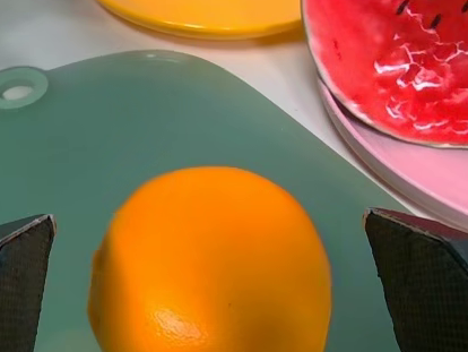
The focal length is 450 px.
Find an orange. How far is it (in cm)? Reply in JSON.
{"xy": [211, 292], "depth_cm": 10.0}
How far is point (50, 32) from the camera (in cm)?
27.8
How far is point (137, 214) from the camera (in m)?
0.114
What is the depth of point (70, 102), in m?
0.234
